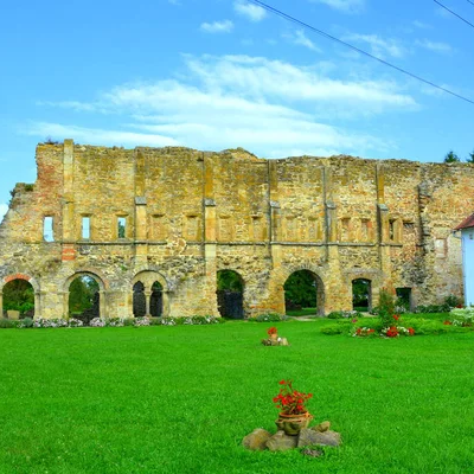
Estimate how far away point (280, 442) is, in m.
7.488
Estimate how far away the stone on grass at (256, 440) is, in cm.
759.4
